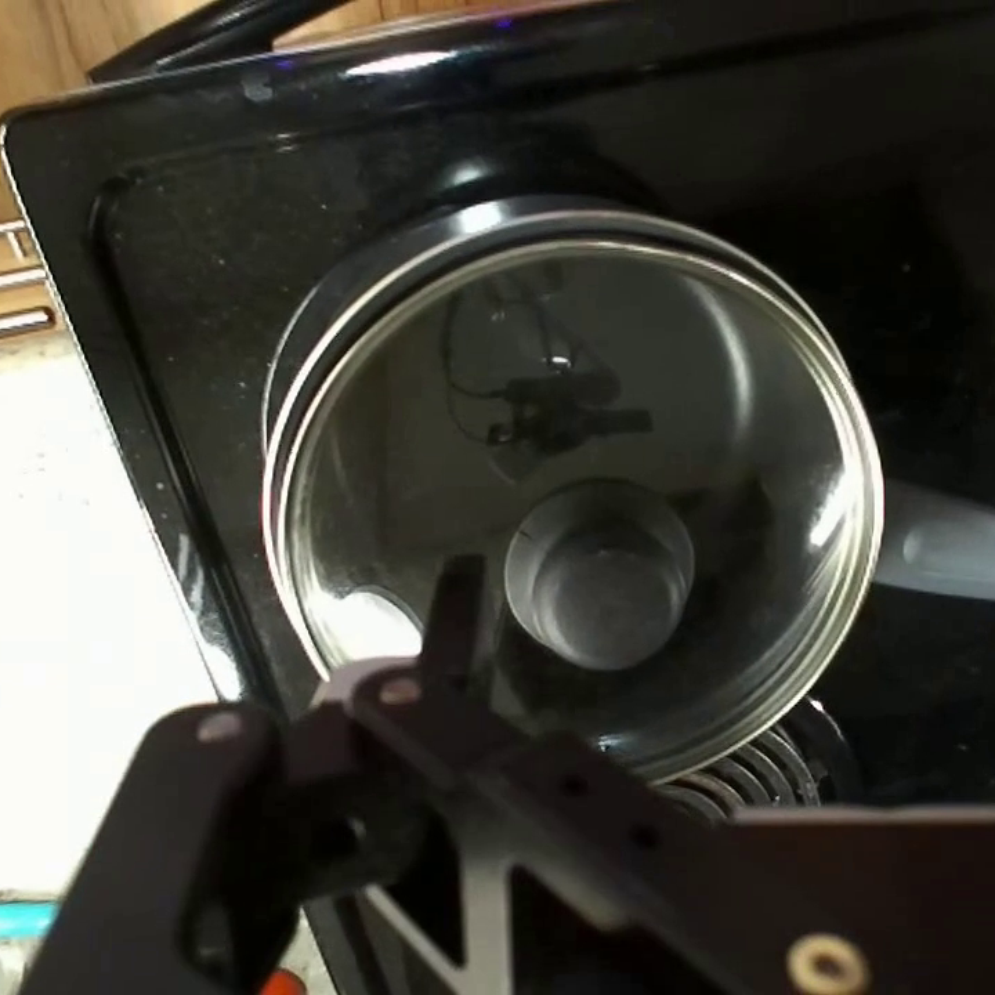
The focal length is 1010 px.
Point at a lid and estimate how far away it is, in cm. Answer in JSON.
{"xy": [585, 419], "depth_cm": 40.2}
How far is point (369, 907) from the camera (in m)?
0.501
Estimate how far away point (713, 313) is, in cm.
38.1
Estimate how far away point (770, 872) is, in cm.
7.8
